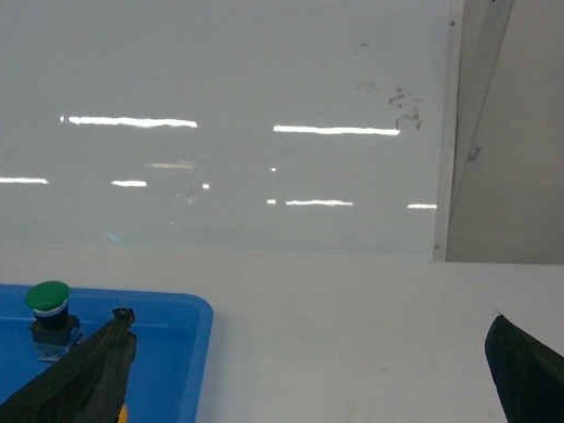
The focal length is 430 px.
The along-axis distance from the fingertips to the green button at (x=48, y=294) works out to 233 millimetres.
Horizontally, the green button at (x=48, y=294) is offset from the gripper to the left.
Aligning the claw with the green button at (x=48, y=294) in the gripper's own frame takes 216 millimetres to the left and 175 millimetres down.
